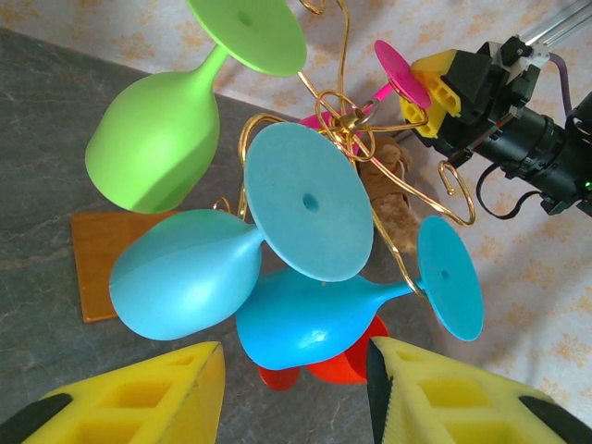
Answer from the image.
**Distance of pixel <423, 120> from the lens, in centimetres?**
35.2

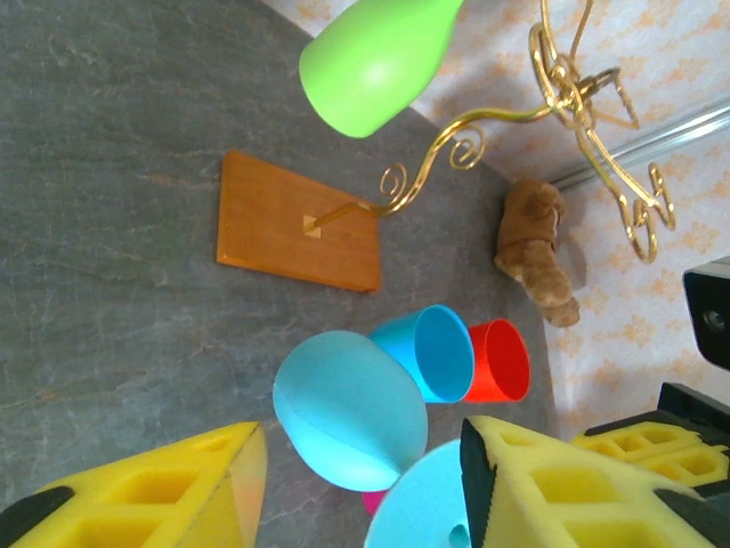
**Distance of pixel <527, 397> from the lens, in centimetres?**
78.7

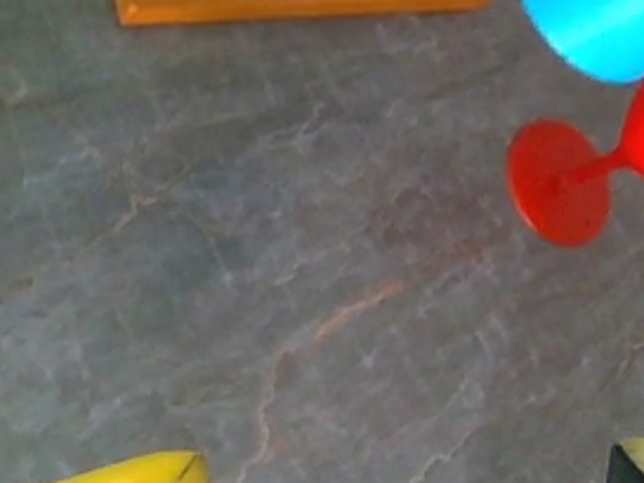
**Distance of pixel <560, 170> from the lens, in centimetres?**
52.8

